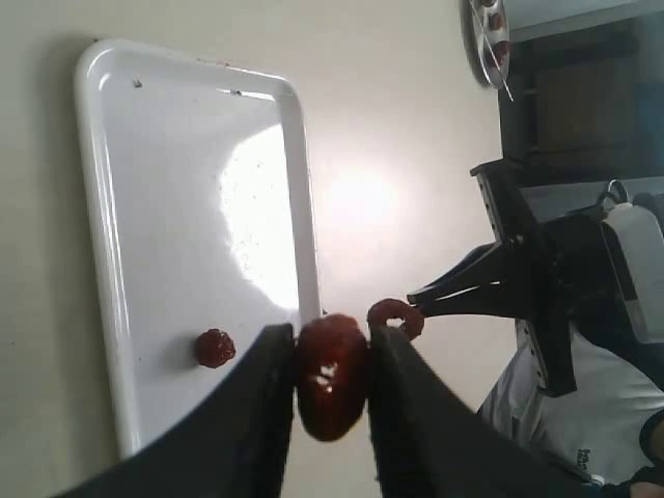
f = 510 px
Question: Estimate depth: the point at <106, 244>.
Answer: About 27.7 centimetres.

Question: What's the depth of the point at <544, 254> in this frame?
Answer: About 28.6 centimetres.

Question: is the point at <103, 277> closer than 10 centimetres to the camera
(Y/N)
Answer: N.

Question: how far away is the point at <237, 333> from the camera in this shot
Answer: About 36.2 centimetres.

Question: What is the true 3D distance from the point at <284, 417> to the point at <103, 277>?
Answer: About 20.6 centimetres.

Question: How far does the point at <59, 134> lie from the point of view of this shot?
Answer: About 26.5 centimetres.

Question: Work out how much farther the point at <532, 150> lies from the camera than the point at <284, 417> does.
Answer: About 338.8 centimetres.

Question: Could you work out the distance between the point at <544, 254> and the point at <237, 333>?
Answer: About 20.9 centimetres.

